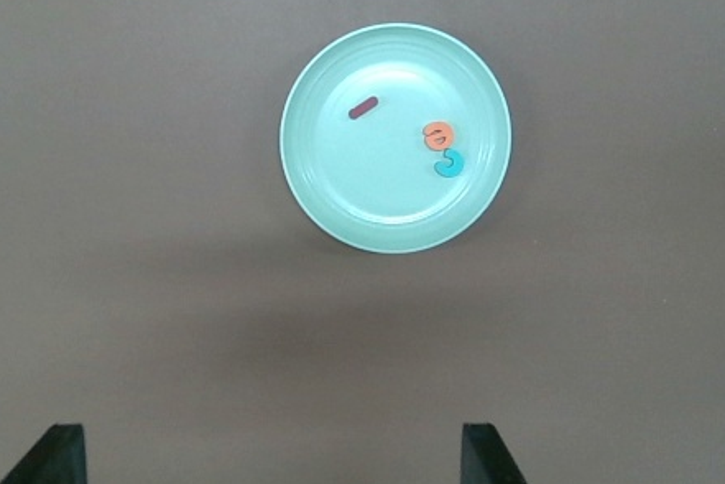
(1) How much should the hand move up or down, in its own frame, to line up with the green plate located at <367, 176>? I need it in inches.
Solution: up: 1.7 in
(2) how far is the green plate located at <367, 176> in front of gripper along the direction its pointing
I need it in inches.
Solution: 16.2 in
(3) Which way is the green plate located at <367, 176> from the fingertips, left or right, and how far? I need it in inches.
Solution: right: 2.2 in
